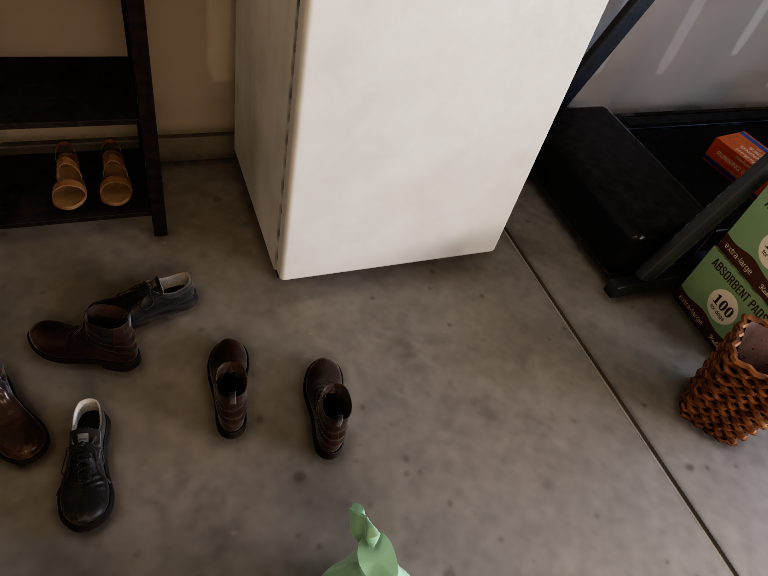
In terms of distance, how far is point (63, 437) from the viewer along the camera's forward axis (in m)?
1.443

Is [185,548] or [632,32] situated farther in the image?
[632,32]

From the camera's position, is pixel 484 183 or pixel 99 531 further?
pixel 484 183

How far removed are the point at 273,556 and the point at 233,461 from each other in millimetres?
249

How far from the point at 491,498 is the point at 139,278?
1179mm

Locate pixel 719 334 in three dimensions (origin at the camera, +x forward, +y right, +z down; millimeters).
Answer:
(2028, 1127, 156)

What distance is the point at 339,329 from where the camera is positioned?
181.3 centimetres

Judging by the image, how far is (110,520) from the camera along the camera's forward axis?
134.1cm

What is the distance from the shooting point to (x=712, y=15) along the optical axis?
8.474ft

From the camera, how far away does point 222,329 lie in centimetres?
173.3

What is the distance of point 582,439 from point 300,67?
1246 millimetres

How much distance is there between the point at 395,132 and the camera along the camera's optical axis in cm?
151.4

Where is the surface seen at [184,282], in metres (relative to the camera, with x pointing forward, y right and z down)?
(1.759, -0.581, -0.016)

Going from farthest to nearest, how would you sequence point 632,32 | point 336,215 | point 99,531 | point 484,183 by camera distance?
point 632,32, point 484,183, point 336,215, point 99,531

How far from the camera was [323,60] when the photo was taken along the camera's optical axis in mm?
1293

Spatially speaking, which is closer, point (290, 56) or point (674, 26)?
point (290, 56)

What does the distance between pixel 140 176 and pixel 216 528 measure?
1142mm

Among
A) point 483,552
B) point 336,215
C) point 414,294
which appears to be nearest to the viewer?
point 483,552

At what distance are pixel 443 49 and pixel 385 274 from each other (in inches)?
31.84

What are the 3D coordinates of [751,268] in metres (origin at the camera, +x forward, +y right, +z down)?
(1.898, 1.155, -0.061)

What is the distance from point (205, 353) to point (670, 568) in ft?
4.364

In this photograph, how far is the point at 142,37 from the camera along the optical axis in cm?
144.1

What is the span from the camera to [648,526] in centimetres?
158.1
